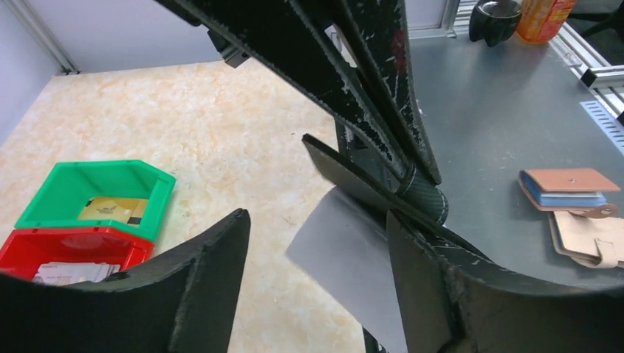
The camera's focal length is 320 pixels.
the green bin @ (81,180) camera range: 53.0 cm
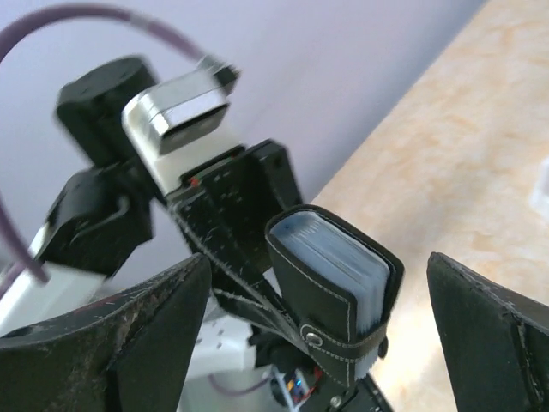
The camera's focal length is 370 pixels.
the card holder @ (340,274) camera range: 17.3 cm
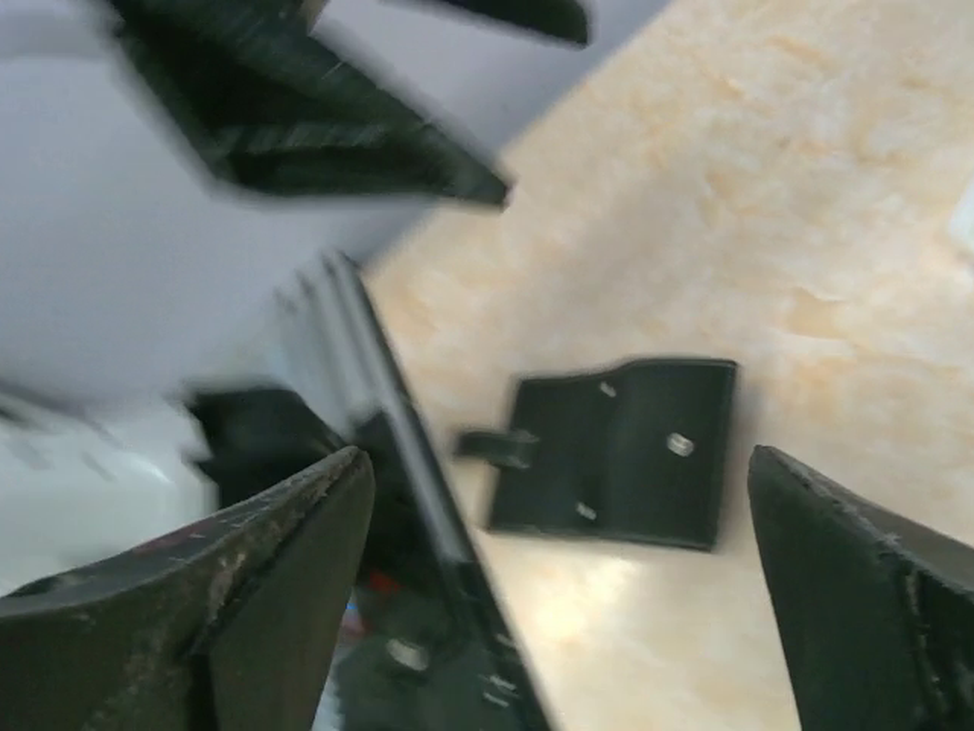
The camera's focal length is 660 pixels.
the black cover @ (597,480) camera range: 36.3 cm
